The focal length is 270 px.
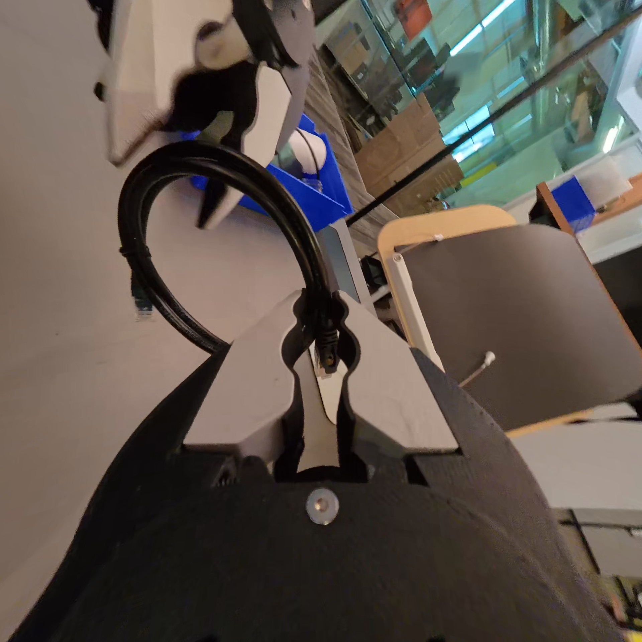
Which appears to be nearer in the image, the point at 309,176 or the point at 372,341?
the point at 372,341

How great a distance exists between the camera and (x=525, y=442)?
12.187 ft

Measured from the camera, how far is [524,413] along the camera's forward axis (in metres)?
0.346

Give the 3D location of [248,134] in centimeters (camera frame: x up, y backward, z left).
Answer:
(9.6, -13.8, 3.7)

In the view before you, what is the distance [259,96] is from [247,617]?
0.626 ft

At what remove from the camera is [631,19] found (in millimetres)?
1166

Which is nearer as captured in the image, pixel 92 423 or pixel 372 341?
pixel 372 341

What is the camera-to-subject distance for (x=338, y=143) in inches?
127.74

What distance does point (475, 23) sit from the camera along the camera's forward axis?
4012 millimetres

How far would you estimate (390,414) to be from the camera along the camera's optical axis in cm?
7.1

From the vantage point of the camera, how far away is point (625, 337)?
1.411 ft

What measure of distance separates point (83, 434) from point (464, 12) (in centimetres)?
631.3

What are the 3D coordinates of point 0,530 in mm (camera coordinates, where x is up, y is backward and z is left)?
(-131, -168, 200)

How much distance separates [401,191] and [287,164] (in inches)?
139.44

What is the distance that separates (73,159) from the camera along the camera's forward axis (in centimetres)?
28.1

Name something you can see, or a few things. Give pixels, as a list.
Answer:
- coiled black cable (229, 163)

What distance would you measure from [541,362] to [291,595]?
45.1cm

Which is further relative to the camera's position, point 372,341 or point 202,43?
point 202,43
